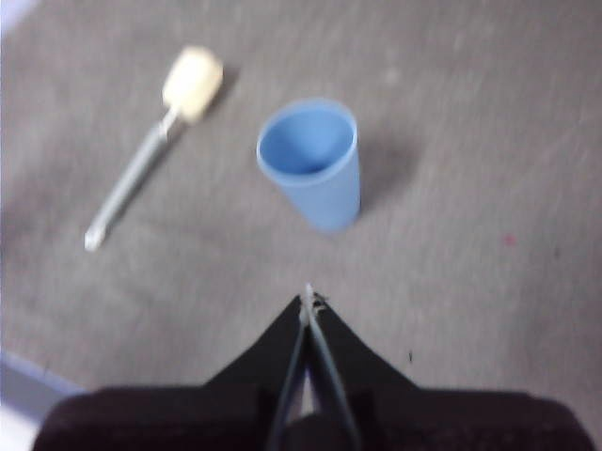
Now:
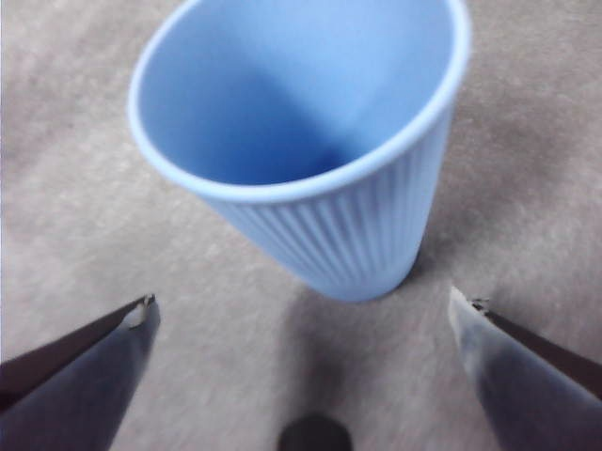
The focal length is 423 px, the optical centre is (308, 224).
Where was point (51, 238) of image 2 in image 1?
[180, 227]
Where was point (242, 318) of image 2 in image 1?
[288, 245]
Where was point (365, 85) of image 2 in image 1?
[330, 141]
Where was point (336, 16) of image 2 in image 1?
[317, 120]
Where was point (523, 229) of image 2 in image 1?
[402, 191]
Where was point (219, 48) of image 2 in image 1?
[278, 135]
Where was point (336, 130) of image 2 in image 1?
[320, 158]
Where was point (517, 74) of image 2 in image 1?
[397, 124]
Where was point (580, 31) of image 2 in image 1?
[424, 100]
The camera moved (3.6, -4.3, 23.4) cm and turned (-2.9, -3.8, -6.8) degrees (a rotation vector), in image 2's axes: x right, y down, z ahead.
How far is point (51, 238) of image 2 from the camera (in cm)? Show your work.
Same point in image 1: (180, 227)
Lens distortion: small
With the camera's turn undone = (180, 227) rotated by (2.9, 3.8, 6.8) degrees = (212, 192)
Disparity in x = 212 - 51 = 161 px
Pixels from centre = 212 - 308 = -96 px
Depth = (focal length * move right - pixels from centre * move ahead) / disparity = (423 * 3.6 - (-96) * 23.4) / 161 = (1522.8 - (-2246.4)) / 161 = 3769.2 / 161 = 23.4 cm
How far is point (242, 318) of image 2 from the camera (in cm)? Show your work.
Same point in image 1: (288, 245)
Lens distortion: small
With the camera's turn undone = (288, 245) rotated by (2.9, 3.8, 6.8) degrees = (315, 223)
Disparity in y = 223 - 318 = -95 px
Pixels from centre = 223 - 224 = -1 px
Depth = (focal length * move down - pixels from centre * move ahead) / disparity = (423 * (-4.3) - (-1) * 23.4) / (-95) = (-1818.9 - (-23.4)) / (-95) = -1795.5 / (-95) = 18.9 cm
